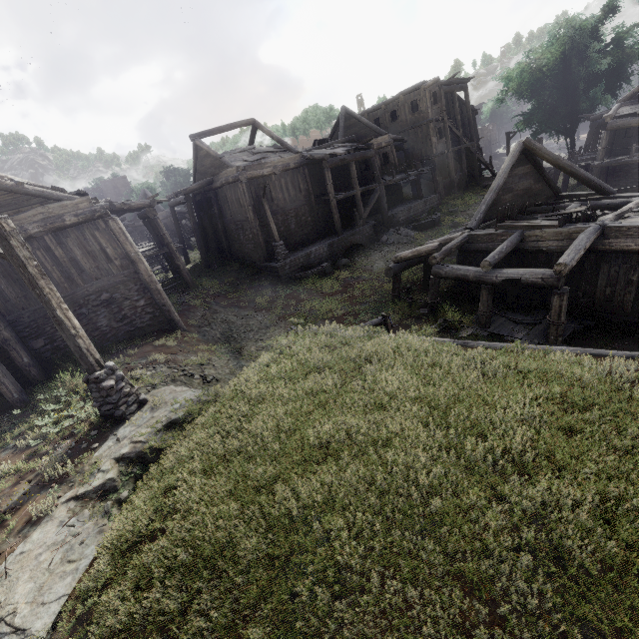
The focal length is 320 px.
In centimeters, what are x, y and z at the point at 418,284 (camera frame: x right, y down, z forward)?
(521, -186, 1677)

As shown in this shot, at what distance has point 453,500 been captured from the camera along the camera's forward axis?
337 cm

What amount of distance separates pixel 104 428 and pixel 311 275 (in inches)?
552

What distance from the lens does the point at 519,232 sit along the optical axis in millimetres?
11945

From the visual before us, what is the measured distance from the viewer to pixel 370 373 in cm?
548

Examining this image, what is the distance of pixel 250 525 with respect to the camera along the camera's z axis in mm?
3662

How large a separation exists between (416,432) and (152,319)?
12513mm

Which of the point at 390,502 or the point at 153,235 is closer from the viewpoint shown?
the point at 390,502

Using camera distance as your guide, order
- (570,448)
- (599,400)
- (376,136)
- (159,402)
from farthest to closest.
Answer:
(376,136)
(159,402)
(599,400)
(570,448)

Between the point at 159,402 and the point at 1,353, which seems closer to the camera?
the point at 159,402

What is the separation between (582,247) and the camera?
954cm

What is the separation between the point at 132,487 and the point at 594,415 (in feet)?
25.1

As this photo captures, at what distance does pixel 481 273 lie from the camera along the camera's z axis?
37.4 feet

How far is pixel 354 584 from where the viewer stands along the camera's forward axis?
9.82ft

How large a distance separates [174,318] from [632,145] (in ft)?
101

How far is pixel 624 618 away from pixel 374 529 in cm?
196

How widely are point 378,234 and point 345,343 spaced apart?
19726mm

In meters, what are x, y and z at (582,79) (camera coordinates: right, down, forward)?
(22.98, -20.97, 27.91)

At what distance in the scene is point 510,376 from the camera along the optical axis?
4949 millimetres

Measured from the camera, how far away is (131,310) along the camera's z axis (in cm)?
1296

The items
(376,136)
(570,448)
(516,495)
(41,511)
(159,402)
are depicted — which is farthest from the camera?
(376,136)

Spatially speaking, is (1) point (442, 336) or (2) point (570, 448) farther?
(1) point (442, 336)

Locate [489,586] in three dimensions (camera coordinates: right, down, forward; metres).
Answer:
(1.48, 2.33, 2.79)
